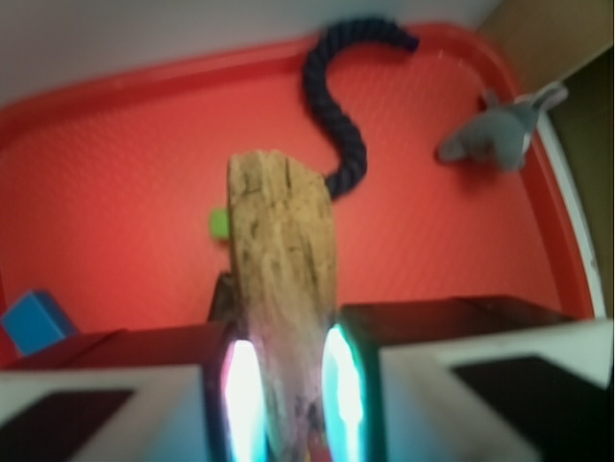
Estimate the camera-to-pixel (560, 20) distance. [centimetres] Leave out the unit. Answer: 17.7
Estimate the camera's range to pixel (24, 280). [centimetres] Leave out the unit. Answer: 18.8
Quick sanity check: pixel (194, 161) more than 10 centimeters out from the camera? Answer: yes
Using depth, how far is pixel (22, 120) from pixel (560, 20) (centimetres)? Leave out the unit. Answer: 36.1
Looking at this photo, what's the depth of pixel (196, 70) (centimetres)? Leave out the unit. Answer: 20.7
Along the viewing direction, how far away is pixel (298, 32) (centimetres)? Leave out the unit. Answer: 21.0
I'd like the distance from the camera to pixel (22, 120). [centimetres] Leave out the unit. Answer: 19.6
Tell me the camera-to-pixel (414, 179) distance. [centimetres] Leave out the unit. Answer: 22.4
